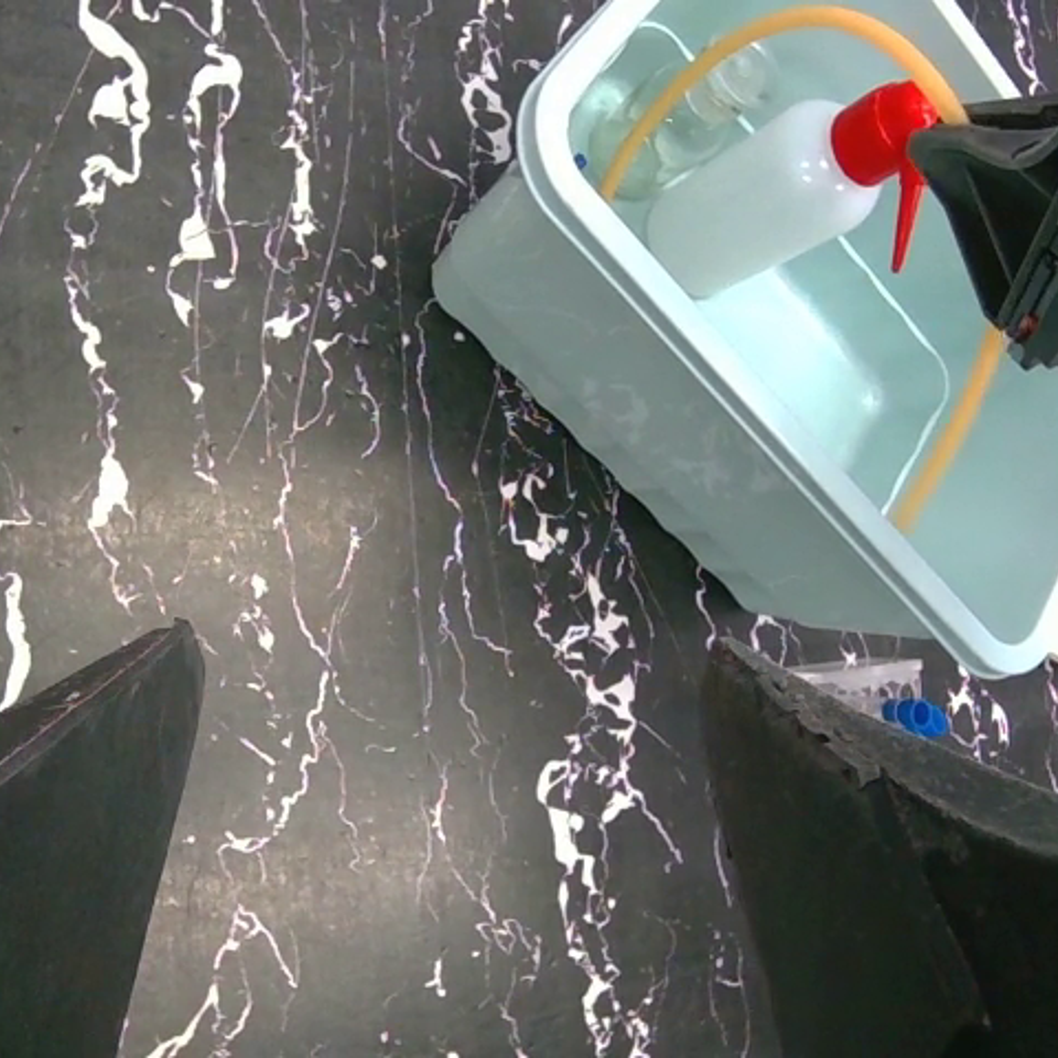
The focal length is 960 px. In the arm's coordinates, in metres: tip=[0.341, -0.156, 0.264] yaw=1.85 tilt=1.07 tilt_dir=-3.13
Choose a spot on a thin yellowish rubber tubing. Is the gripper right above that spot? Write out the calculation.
Thin yellowish rubber tubing: at (898, 49)
Going straight down, the gripper lands at: (169, 655)
Gap right in the picture ≈ 0.223 m
Gap up in the picture ≈ 0.223 m
Picture right, in the arm's axes = (cos(yaw), sin(yaw)) = (cos(1.85), sin(1.85)) = (-0.276, 0.961)
Picture up, in the arm's axes = (-sin(yaw), cos(yaw)) = (-0.961, -0.276)
Move = gap right × picture right + gap up × picture up = 0.223 × (-0.276, 0.961) + 0.223 × (-0.961, -0.276) = (-0.276, 0.153) m
Target = tip + move = (0.341, -0.156) + (-0.276, 0.153) = (0.065, -0.003) m
Length of the move = √((-0.276)² + 0.153²) = 0.316 m
Lined up (within 0.02 m)? 0.316 ≥ 0.02, so no
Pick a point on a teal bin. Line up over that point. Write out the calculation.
Teal bin: at (757, 397)
Going straight down, the gripper lands at: (169, 655)
Gap right in the picture ≈ 0.162 m
Gap up in the picture ≈ 0.087 m
Picture right, in the arm's axes = (cos(yaw), sin(yaw)) = (cos(1.85), sin(1.85)) = (-0.276, 0.961)
Picture up, in the arm's axes = (-sin(yaw), cos(yaw)) = (-0.961, -0.276)
Move = gap right × picture right + gap up × picture up = 0.162 × (-0.276, 0.961) + 0.087 × (-0.961, -0.276) = (-0.128, 0.132) m
Target = tip + move = (0.341, -0.156) + (-0.128, 0.132) = (0.213, -0.024) m
Length of the move = √((-0.128)² + 0.132²) = 0.184 m
Lined up before moving (within 0.02 m)? 0.184 ≥ 0.02, so no
